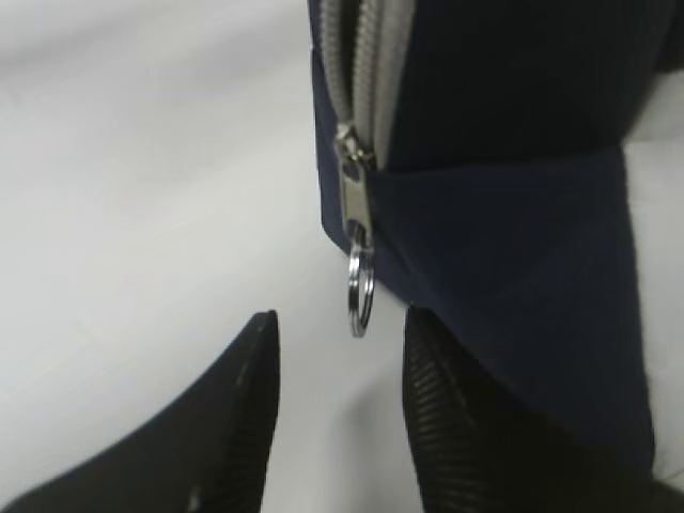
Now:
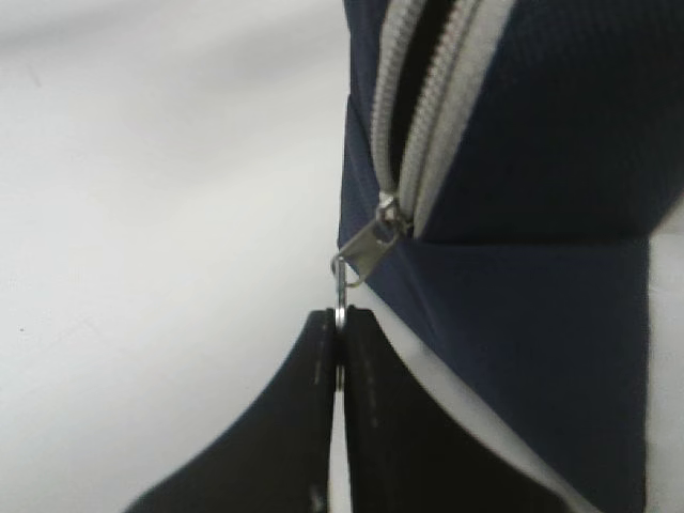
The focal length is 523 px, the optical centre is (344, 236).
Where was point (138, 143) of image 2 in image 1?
[119, 153]
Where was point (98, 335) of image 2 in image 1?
[86, 339]
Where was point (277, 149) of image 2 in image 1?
[258, 145]
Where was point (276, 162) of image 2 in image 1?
[258, 158]
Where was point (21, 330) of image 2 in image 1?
[8, 342]
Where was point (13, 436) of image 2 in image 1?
[3, 446]
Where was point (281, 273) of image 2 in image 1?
[269, 262]
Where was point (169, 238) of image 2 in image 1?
[154, 240]
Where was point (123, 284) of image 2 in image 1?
[109, 288]
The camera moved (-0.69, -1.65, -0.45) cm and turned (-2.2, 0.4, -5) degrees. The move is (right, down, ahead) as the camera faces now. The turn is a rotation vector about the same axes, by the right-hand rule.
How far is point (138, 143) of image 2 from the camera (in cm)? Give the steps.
Match in image 1: (119, 153)
Lens distortion: small
With the camera's turn undone = (119, 153) rotated by (2.2, -0.4, 5) degrees = (122, 112)
Disparity in y = 112 - 143 = -31 px
Pixels from centre = 112 - 236 = -124 px
Depth = (focal length * move down - pixels from centre * move ahead) / disparity = (523 * (-1.65) - (-124) * (-0.45)) / (-31) = (-862.95 - 55.8) / (-31) = -918.75 / (-31) = 29.6 cm
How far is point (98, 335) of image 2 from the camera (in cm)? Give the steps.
Match in image 1: (86, 339)
Lens distortion: small
With the camera's turn undone = (86, 339) rotated by (2.2, -0.4, 5) degrees = (76, 296)
Disparity in y = 296 - 335 = -39 px
Pixels from centre = 296 - 236 = 60 px
Depth = (focal length * move down - pixels from centre * move ahead) / disparity = (523 * (-1.65) - 60 * (-0.45)) / (-39) = (-862.95 - (-27)) / (-39) = -835.95 / (-39) = 21.4 cm
